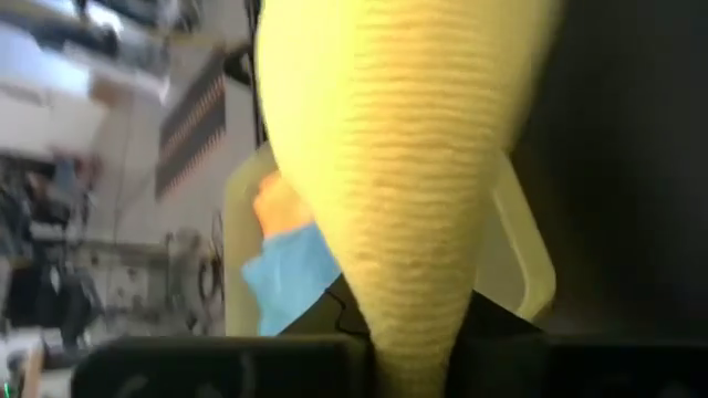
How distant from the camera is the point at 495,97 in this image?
0.199ft

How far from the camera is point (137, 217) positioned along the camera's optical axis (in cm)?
364.3

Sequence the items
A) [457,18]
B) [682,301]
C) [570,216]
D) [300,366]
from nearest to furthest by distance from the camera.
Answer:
[300,366], [457,18], [682,301], [570,216]

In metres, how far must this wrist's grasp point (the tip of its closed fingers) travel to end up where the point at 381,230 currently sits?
0.050

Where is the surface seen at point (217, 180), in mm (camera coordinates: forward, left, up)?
(2638, 1030, 159)

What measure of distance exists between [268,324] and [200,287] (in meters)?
2.451

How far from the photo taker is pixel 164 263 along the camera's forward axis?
293.5cm

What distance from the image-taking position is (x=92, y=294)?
109.82 inches

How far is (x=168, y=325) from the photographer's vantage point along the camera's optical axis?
267.0cm

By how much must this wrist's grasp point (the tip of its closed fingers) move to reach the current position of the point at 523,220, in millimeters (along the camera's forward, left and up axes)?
(96, -86, 9)

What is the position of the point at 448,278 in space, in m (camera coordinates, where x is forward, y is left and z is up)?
(0.062, -0.016, -0.013)

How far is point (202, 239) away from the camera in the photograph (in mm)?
2607

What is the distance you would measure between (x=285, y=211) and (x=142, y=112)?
4825 mm

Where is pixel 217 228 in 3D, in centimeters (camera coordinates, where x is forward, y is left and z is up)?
(248.7, 97.1, -18.1)

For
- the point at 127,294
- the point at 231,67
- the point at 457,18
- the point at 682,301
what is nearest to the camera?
the point at 457,18

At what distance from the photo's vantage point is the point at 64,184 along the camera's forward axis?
4.117 metres

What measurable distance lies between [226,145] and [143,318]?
1565 millimetres

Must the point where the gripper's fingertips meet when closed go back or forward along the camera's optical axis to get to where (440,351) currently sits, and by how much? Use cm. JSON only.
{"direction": "back", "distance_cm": 4.8}

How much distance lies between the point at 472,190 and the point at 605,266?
165 millimetres

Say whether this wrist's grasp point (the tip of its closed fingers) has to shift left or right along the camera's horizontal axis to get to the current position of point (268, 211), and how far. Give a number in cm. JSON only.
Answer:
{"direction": "left", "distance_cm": 9.4}

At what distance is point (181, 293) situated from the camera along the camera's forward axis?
103.82 inches

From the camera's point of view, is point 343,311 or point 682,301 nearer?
point 343,311

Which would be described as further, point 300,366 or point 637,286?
point 637,286

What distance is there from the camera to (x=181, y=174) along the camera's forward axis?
3.126 meters

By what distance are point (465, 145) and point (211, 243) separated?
8.753 feet

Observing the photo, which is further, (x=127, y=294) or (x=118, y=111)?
(x=118, y=111)

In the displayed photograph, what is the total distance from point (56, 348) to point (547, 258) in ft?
9.108
